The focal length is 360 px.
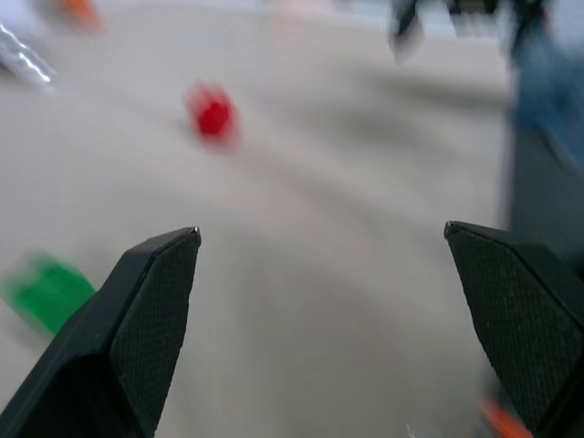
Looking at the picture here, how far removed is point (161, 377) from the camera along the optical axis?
0.07 meters

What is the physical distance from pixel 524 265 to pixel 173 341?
7.4 centimetres

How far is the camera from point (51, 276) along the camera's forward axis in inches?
7.95

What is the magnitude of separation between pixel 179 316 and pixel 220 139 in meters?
0.30

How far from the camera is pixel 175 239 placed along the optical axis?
0.09m

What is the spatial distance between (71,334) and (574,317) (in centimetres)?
8.2

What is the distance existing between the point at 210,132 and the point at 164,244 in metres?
0.30

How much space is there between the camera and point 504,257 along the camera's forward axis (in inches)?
2.98

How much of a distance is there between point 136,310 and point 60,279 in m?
0.17

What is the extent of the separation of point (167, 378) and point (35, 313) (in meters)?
0.17

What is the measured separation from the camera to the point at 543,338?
0.209ft

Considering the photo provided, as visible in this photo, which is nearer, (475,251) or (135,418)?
(135,418)

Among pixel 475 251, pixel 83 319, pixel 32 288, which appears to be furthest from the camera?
pixel 32 288

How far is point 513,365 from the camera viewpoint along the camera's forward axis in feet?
0.24

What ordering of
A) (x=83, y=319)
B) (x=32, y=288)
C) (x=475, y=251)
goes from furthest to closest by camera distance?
(x=32, y=288)
(x=475, y=251)
(x=83, y=319)

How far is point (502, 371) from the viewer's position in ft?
0.25

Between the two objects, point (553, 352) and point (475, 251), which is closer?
point (553, 352)

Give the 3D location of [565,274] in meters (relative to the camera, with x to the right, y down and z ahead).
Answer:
(0.051, 0.010, 0.066)

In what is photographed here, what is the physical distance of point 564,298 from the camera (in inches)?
2.41

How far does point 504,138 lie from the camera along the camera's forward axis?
1.225ft

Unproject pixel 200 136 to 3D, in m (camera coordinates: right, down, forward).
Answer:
(-0.095, -0.087, 0.368)

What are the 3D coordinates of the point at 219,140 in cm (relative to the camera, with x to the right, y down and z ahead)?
(-7.4, -8.2, 36.4)

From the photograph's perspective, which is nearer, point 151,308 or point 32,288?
point 151,308
